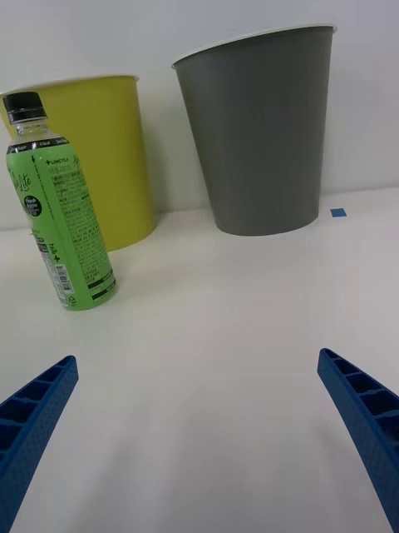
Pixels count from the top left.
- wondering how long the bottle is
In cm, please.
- 20 cm
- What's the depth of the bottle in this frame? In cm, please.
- 29 cm
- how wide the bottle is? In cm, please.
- 6 cm
